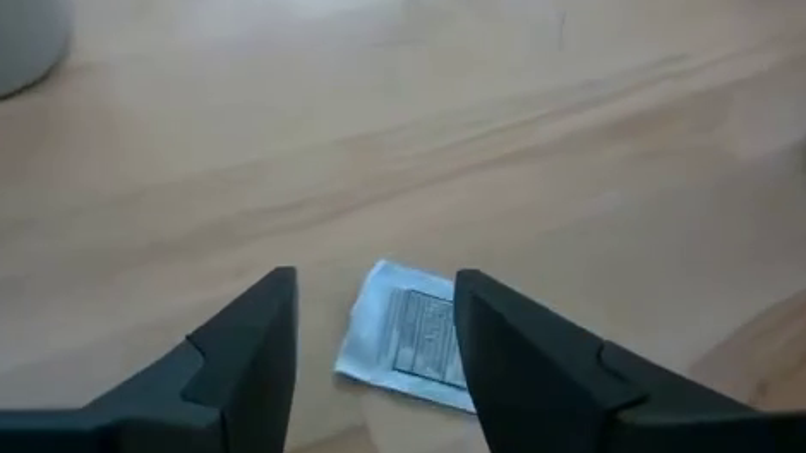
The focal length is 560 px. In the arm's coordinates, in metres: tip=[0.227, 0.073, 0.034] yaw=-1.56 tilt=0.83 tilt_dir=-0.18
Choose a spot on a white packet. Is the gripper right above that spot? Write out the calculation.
White packet: pixel (400, 349)
Going straight down, the gripper lands at: (343, 338)
Error right in the picture ~ 0.014 m
Error up in the picture ~ -0.002 m
Picture right, in the arm's axes = (cos(yaw), sin(yaw)) = (cos(-1.56), sin(-1.56)) = (0.011, -1.000)
Picture up, in the arm's axes = (-sin(yaw), cos(yaw)) = (1.000, 0.011)
Move = error right * picture right + error up * picture up = 0.014 * (0.011, -1.000) + (-0.002) * (1.000, 0.011) = (-0.002, -0.014) m
Target = tip + move = (0.227, 0.073) + (-0.002, -0.014) = (0.225, 0.059) m
Distance to move = sqrt((-0.002)**2 + (-0.014)**2) = 0.014 m
Lined up (within 0.02 m)? 0.014 < 0.02, so yes
